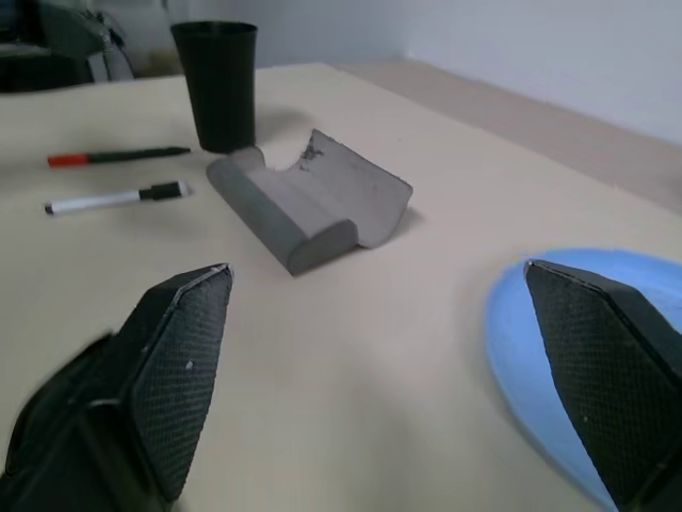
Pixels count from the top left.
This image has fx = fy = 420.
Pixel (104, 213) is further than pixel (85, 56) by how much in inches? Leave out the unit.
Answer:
3.4
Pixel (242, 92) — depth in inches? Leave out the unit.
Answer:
16.5
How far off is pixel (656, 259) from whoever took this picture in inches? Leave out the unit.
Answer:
11.2
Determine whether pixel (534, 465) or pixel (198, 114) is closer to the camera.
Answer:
pixel (534, 465)
